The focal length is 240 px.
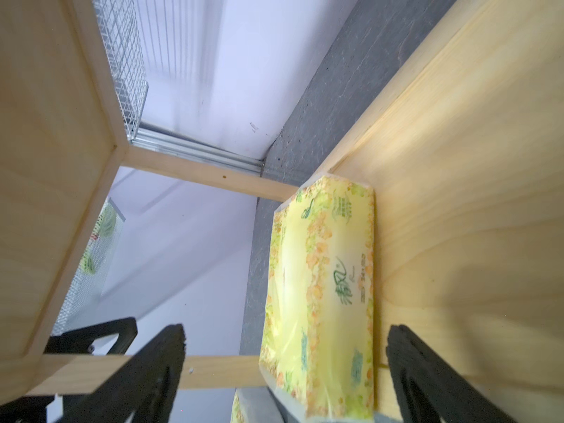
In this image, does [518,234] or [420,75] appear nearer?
[518,234]

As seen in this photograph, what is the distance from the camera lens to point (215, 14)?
0.340 meters

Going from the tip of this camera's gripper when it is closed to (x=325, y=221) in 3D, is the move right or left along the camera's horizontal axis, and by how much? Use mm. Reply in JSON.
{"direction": "right", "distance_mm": 24}

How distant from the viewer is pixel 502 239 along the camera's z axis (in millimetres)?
85

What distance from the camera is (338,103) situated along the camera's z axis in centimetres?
26.5

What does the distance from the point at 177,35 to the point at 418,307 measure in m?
0.474

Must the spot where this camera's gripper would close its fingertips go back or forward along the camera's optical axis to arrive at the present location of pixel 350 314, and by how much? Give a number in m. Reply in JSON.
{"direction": "forward", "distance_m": 0.031}

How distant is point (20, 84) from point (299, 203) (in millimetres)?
151

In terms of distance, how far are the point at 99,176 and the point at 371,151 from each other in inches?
8.23

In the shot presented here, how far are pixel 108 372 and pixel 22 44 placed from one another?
0.184 meters

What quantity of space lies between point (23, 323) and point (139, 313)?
429mm

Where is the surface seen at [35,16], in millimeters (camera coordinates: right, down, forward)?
(-112, -83, 106)

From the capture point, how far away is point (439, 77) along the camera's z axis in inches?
4.83

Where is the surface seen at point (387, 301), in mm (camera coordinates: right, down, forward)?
(58, 45, 130)

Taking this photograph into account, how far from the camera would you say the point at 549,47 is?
3.21 inches

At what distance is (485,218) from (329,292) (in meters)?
0.074

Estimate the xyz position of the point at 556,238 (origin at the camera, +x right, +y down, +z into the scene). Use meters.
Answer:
(0.084, 0.008, 0.073)

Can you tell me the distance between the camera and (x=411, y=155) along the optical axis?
131 millimetres

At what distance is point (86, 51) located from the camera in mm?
140

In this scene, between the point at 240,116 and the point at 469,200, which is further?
the point at 240,116

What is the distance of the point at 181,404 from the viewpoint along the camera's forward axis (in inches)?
19.07

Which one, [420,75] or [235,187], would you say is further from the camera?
[235,187]

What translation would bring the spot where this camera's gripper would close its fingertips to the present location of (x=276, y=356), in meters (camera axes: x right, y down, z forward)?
(-0.005, 0.040, 0.061)

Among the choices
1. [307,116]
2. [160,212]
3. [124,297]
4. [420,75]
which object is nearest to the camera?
[420,75]

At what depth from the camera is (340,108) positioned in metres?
0.259

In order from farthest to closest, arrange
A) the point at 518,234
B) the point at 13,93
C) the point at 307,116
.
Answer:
the point at 307,116 → the point at 13,93 → the point at 518,234

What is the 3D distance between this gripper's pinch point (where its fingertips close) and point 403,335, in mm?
45
